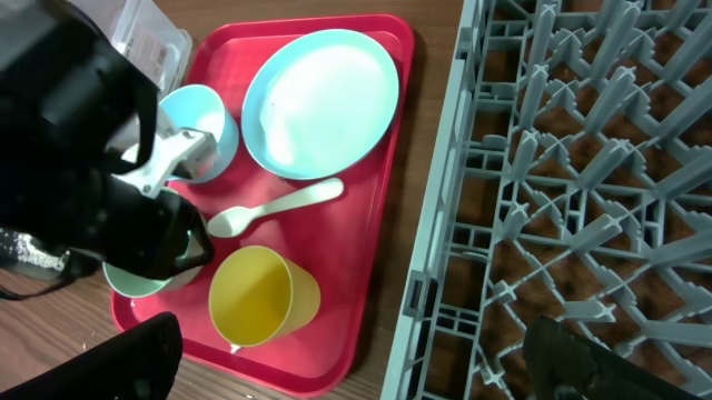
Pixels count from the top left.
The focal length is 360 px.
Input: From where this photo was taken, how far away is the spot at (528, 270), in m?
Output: Approximately 0.298 metres.
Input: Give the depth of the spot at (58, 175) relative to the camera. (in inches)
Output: Approximately 8.3 inches.
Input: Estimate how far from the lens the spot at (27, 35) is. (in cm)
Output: Approximately 17.1 centimetres.
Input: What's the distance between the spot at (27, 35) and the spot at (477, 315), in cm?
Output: Approximately 33.3 centimetres.
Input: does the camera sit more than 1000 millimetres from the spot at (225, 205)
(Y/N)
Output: N.
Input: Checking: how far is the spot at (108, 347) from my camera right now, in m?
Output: Approximately 0.070 metres.
